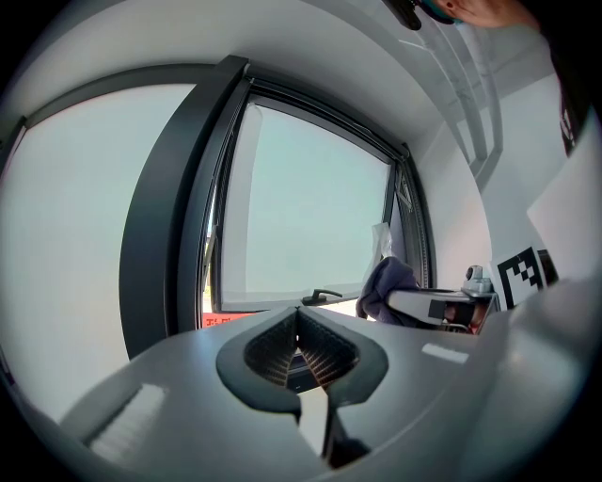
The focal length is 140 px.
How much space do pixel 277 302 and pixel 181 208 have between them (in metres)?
0.49

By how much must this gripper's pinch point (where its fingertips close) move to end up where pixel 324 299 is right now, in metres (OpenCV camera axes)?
(0.109, 0.222, 0.513)

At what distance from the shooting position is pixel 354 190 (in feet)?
2.05

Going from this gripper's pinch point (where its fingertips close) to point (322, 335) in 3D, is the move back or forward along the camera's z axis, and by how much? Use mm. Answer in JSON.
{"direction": "back", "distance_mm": 30}

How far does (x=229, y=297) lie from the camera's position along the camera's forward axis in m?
0.47

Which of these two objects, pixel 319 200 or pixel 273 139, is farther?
pixel 319 200

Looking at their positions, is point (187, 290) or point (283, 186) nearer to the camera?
point (187, 290)

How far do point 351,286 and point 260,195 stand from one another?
0.62 meters

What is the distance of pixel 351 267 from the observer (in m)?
0.69

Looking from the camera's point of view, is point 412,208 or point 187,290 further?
point 412,208

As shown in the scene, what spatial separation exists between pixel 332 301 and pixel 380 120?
925 millimetres

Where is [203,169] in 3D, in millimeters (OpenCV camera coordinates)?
(-166, -122, 203)

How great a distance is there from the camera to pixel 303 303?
58.6 cm

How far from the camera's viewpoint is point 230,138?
0.35 m

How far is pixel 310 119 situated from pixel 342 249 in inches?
22.63

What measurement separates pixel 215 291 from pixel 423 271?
2.818 ft

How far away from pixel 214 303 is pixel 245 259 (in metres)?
0.20

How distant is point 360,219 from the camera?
66.6 cm

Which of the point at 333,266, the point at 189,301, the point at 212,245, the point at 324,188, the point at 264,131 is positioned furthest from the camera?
the point at 333,266

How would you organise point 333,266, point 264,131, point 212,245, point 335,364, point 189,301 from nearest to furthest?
point 335,364, point 189,301, point 212,245, point 264,131, point 333,266

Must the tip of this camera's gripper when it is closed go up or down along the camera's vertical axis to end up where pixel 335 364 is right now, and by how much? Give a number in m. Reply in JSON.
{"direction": "down", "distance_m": 0.023}

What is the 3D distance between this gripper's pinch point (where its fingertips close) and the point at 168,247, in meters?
0.20

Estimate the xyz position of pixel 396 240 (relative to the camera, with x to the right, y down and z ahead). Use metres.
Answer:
(0.527, 0.000, 0.687)

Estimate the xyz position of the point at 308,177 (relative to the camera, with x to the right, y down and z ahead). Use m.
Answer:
(0.036, -0.247, 0.528)

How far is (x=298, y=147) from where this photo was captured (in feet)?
1.61

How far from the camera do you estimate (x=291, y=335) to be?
9.5cm

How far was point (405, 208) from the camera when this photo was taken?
2.104 ft
